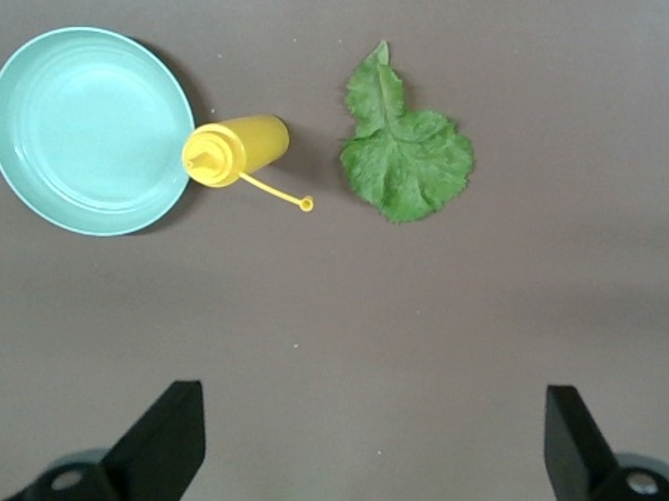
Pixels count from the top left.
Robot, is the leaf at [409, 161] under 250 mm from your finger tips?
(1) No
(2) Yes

(1)

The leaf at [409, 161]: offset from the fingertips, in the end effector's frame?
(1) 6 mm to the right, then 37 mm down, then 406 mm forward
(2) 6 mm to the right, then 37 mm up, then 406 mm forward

(2)

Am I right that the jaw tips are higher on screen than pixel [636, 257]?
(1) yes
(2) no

(2)

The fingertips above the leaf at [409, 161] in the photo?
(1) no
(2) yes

(1)

